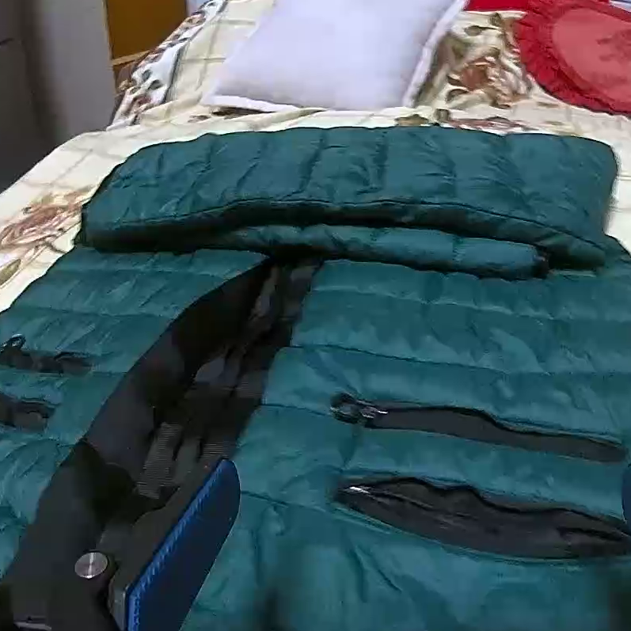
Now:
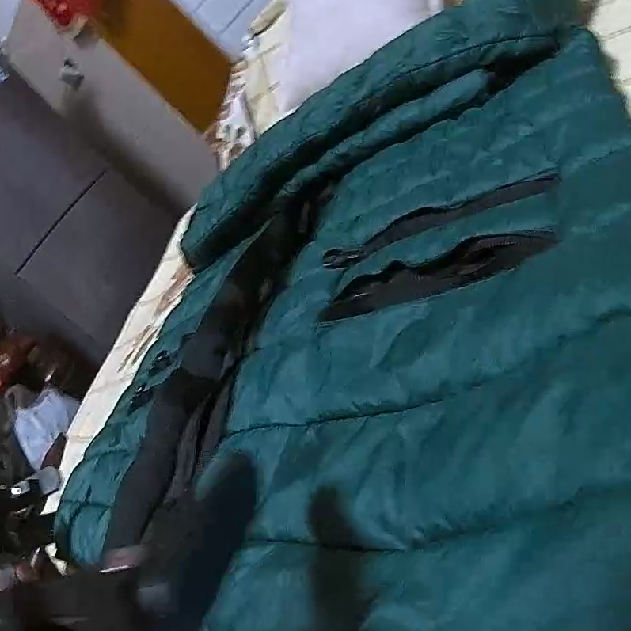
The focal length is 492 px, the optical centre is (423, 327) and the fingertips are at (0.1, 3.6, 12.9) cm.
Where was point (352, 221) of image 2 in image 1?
[360, 355]
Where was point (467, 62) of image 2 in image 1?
[524, 234]
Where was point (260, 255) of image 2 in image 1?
[207, 315]
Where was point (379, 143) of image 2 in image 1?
[389, 256]
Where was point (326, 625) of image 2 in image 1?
out of view
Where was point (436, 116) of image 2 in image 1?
[464, 267]
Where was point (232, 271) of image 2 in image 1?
[174, 319]
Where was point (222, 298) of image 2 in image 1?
[158, 356]
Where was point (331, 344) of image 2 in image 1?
[397, 567]
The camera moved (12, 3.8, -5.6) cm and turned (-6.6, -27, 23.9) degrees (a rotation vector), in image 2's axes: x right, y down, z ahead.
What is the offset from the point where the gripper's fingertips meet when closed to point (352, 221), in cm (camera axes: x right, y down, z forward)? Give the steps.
Match in image 1: (360, 355)
Lens distortion: small
With the camera's turn undone = (360, 355) rotated by (6.6, 27, -23.9) degrees = (598, 273)
Disparity in x = 598 - 352 = 246 px
Pixels from centre = 598 - 423 = 175 px
Depth = (focal length * move right - pixels from centre * move ahead) / disparity = (492 * 12 - 175 * (-5.6)) / 246 = (5904 - (-980)) / 246 = 6884 / 246 = 28.0 cm
Right of the camera ~ -4.1 cm
Down from the camera ~ -6.2 cm
From the fingertips = (right, down, depth) - fingertips = (-4.1, -6.2, 28.0) - (0.1, 3.6, 12.9) = (-4.2, -9.8, 15.1) cm
If I closed now, would that point be between the fingertips? no
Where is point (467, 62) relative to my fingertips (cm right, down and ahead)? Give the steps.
Match in image 1: (524, 234)
Lens distortion: large, but it has little effect on this depth
With the camera's turn undone = (524, 234) rotated by (6.6, 27, -23.9) degrees = (737, 47)
Disparity in x = 737 - 467 = 270 px
Pixels from centre = 737 - 423 = 314 px
Depth = (focal length * move right - pixels from centre * move ahead) / disparity = (492 * 12 - 314 * (-5.6)) / 270 = (5904 - (-1758.4)) / 270 = 7662.4 / 270 = 28.4 cm
Right of the camera ~ 2.9 cm
Down from the camera ~ -17.2 cm
From the fingertips = (right, down, depth) - fingertips = (2.9, -17.2, 28.4) - (0.1, 3.6, 12.9) = (2.8, -20.8, 15.5) cm
If I closed now, would that point be between the fingertips? no
